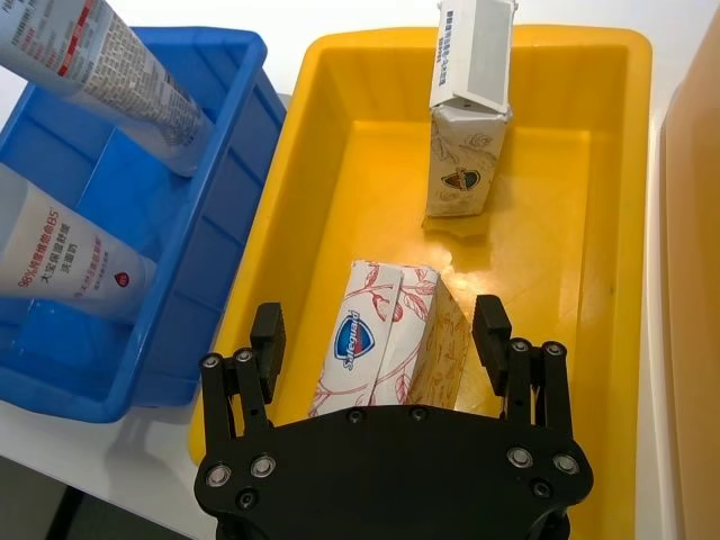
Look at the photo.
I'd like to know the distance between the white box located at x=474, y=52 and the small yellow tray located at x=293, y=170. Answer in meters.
Around 0.114 m.

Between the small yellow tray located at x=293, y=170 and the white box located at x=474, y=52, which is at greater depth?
The small yellow tray.

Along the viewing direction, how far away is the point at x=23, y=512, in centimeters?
Around 95.2 cm.

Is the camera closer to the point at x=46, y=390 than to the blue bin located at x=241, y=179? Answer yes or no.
Yes.

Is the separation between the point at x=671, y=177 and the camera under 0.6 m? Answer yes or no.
Yes.

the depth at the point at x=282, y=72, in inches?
Around 14.2 in.

